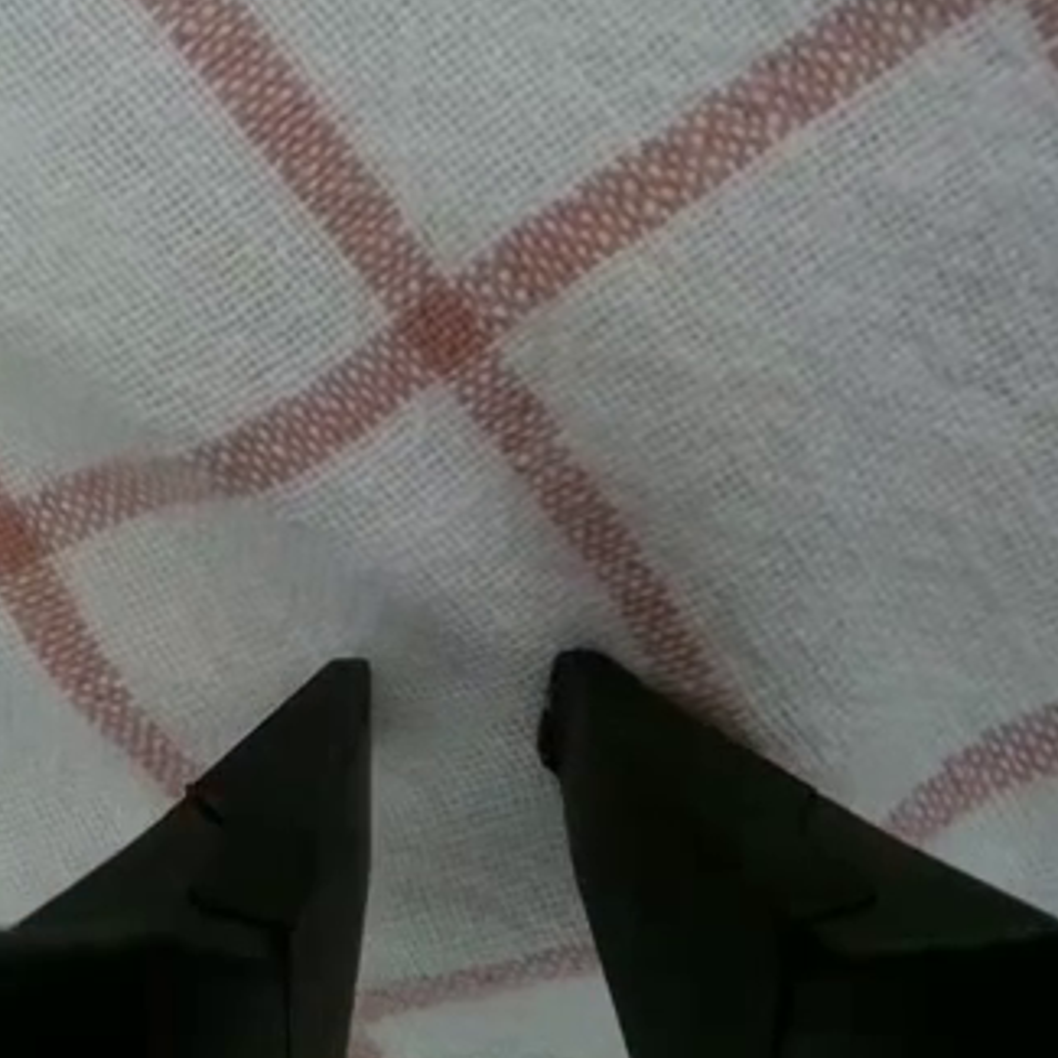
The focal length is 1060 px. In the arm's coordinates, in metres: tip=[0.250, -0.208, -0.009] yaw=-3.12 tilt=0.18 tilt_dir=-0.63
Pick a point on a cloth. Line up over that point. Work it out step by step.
Cloth: pixel (43, 333)
Where the gripper would land: (477, 709)
Gap right in the image ≈ -0.044 m
Gap up in the image ≈ 0.038 m
Image right, in the arm's axes = (cos(yaw), sin(yaw)) = (cos(-3.12), sin(-3.12)) = (-1.000, -0.022)
Image up, in the arm's axes = (-sin(yaw), cos(yaw)) = (0.022, -1.000)
Move = gap right × image right + gap up × image up = -0.044 × (-1.000, -0.022) + 0.038 × (0.022, -1.000) = (0.045, -0.037) m
New position = tip + move = (0.250, -0.208) + (0.045, -0.037) = (0.295, -0.245) m
Distance to move = √(0.045² + (-0.037)²) = 0.058 m
Lined up before the move (within 0.02 m)? 0.058 ≥ 0.02, so no
